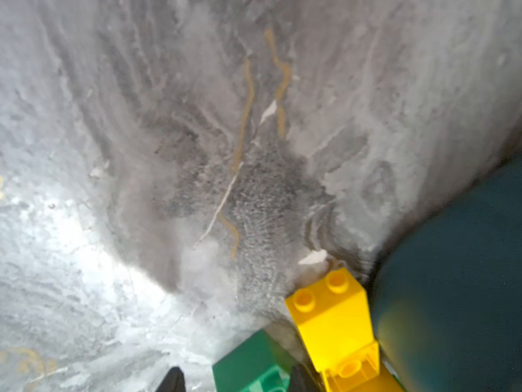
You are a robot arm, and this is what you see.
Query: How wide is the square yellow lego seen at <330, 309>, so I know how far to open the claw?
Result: 3 centimeters
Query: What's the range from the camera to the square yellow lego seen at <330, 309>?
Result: 12 centimeters
